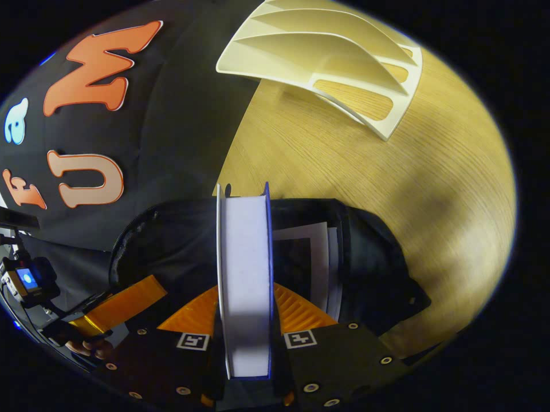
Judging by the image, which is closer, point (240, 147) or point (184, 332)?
point (184, 332)

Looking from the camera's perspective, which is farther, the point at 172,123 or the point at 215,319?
the point at 172,123

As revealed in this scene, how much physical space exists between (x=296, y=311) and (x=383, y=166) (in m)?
0.20

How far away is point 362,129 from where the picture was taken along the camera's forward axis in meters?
0.21

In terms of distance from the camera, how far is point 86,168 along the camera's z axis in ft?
1.14

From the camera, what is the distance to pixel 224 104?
48.1 centimetres

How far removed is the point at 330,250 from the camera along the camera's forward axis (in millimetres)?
212

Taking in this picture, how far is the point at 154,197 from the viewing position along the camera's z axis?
624 millimetres

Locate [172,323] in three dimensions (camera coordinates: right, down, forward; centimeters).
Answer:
(-5.1, 7.3, 6.8)

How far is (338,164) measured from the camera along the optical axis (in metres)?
0.25

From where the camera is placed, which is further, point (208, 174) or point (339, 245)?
point (208, 174)

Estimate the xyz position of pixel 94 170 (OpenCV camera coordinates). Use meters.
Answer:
(-0.590, -0.147, 0.380)

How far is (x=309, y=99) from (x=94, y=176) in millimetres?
699

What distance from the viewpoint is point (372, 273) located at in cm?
17.2

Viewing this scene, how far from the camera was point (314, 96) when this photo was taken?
0.927ft

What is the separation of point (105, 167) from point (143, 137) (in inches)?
7.34

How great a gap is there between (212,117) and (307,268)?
545 mm

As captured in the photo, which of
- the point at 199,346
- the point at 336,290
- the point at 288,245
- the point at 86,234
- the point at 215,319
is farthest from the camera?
the point at 86,234

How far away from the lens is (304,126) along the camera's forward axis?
0.31 metres

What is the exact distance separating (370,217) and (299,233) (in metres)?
0.10

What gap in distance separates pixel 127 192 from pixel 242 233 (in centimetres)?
68.1

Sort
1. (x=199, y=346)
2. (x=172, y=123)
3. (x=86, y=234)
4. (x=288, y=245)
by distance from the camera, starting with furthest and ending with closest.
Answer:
(x=86, y=234), (x=172, y=123), (x=288, y=245), (x=199, y=346)

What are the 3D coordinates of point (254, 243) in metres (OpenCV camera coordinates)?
(-0.012, 0.026, 0.108)
